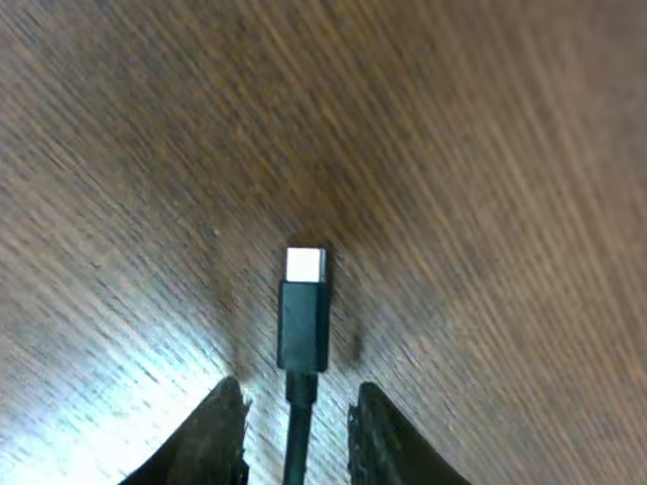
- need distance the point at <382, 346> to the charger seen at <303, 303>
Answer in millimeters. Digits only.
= 27
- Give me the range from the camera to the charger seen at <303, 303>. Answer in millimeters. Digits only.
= 89
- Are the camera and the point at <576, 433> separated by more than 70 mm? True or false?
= true
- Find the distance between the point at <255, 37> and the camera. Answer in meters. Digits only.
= 0.076
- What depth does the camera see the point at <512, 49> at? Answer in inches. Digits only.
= 3.3
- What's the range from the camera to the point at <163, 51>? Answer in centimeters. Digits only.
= 7.5
